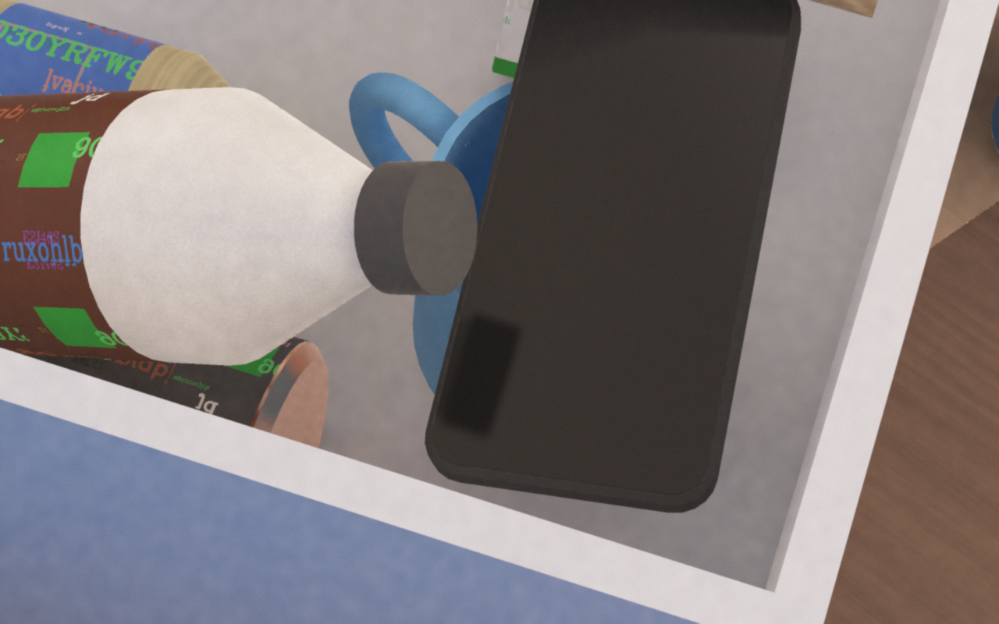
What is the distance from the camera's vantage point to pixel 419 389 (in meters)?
0.644

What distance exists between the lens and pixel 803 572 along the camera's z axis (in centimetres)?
38.8

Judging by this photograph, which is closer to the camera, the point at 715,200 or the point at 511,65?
the point at 715,200

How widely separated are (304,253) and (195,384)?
120 millimetres

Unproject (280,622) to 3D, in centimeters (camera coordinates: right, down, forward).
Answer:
(-5.2, 7.3, 48.3)

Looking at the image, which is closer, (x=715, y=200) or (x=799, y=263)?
(x=715, y=200)

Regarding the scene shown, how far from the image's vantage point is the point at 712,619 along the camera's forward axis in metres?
0.384

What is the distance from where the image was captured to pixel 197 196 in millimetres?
457

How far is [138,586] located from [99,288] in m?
0.078

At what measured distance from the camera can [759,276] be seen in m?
0.661

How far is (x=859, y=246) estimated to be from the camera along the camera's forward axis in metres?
0.665

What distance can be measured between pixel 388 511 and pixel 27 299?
0.133m

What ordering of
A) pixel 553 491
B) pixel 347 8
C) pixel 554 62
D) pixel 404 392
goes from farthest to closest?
pixel 347 8
pixel 404 392
pixel 554 62
pixel 553 491

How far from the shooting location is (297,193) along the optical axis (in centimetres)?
45.6

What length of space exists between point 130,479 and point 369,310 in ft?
0.781

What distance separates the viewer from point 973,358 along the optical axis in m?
0.651

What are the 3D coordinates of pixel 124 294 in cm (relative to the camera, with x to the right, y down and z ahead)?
(-8.5, -0.4, 46.6)

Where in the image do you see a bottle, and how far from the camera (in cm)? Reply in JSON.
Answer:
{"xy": [204, 225], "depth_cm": 45.6}
